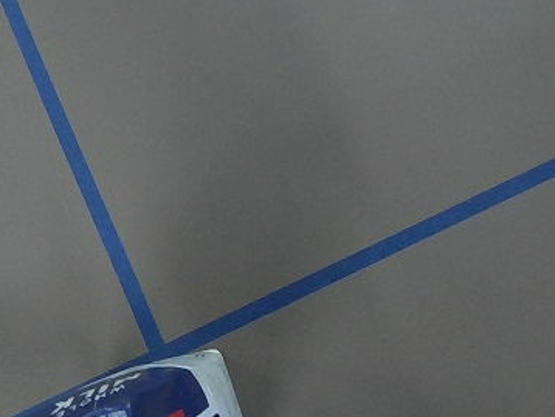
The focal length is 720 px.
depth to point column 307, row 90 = 44 cm
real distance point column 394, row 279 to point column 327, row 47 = 15 cm
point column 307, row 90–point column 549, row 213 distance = 16 cm
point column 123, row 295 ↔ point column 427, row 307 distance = 18 cm
